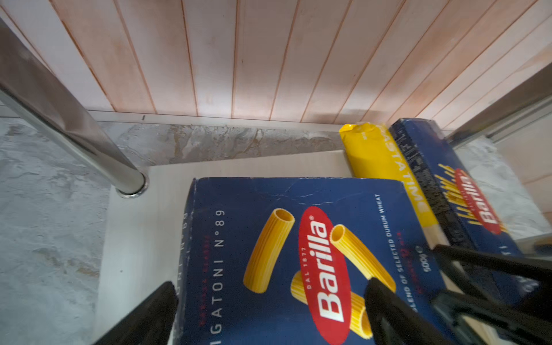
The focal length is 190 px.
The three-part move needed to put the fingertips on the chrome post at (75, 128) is 126 mm to the left, 58 mm up and 66 mm forward.
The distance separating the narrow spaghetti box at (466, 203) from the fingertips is 291 mm.
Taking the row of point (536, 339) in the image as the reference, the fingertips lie above it.
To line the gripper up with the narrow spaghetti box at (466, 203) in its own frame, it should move 250 mm to the right and 49 mm down.
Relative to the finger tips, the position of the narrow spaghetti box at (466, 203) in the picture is higher.
